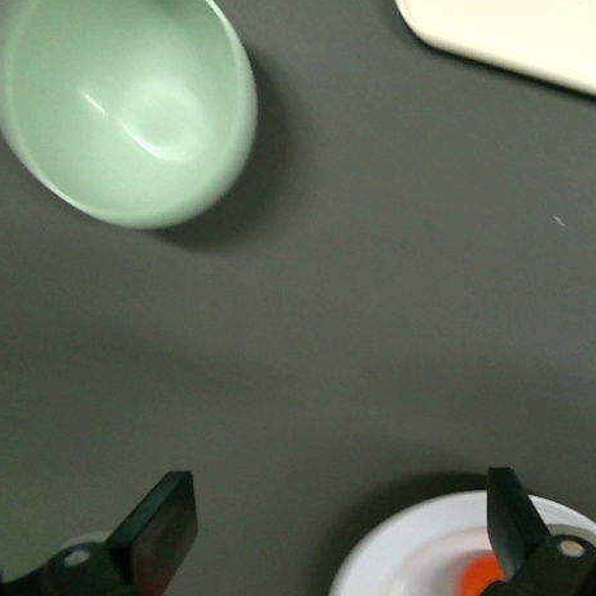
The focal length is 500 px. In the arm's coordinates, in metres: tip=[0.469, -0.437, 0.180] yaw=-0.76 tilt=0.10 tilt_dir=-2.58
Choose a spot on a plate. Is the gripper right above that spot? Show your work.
Plate: at (404, 573)
Spot straight below the gripper: (366, 351)
Error right in the image ≈ 0.025 m
Error up in the image ≈ -0.160 m
Image right, in the arm's axes = (cos(yaw), sin(yaw)) = (cos(-0.76), sin(-0.76)) = (0.725, -0.689)
Image up, in the arm's axes = (-sin(yaw), cos(yaw)) = (0.689, 0.725)
Move = error right × image right + error up × image up = 0.025 × (0.725, -0.689) + (-0.160) × (0.689, 0.725) = (-0.092, -0.133) m
Goal = tip + move = (0.469, -0.437) + (-0.092, -0.133) = (0.377, -0.570) m
Distance to move = √((-0.092)² + (-0.133)²) = 0.162 m
Lined up (within 0.02 m)? 0.162 ≥ 0.02, so no
